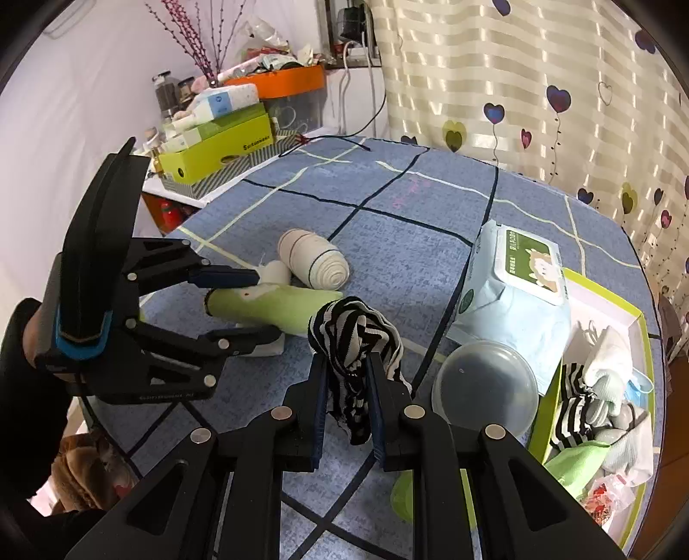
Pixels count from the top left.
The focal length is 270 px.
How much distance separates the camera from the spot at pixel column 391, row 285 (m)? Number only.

0.264

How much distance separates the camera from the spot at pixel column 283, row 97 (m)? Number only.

0.542

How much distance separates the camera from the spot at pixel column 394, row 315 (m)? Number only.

0.240

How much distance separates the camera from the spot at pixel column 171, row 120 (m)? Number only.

0.623

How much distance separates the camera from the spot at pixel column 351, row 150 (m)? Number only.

0.523

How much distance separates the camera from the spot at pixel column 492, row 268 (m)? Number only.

0.184

